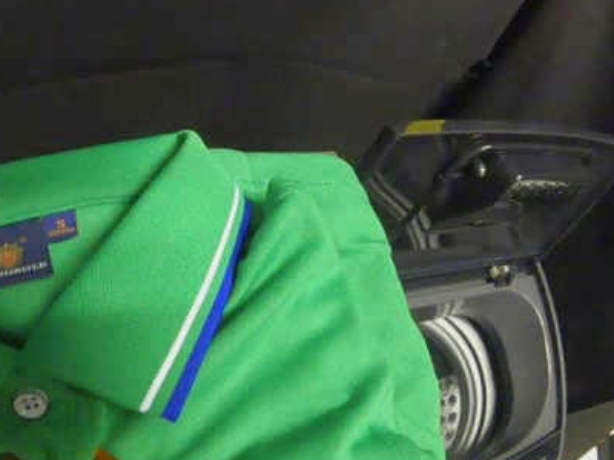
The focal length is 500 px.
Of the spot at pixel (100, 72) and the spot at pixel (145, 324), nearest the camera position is the spot at pixel (145, 324).
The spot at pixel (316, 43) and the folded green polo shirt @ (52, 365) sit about thirty inches from each other.
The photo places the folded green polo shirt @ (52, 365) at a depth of five inches.
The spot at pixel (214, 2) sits twenty-four inches from the camera.
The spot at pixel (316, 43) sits thirty inches from the camera.
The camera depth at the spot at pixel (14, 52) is twenty-one inches.
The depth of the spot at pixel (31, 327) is six inches.
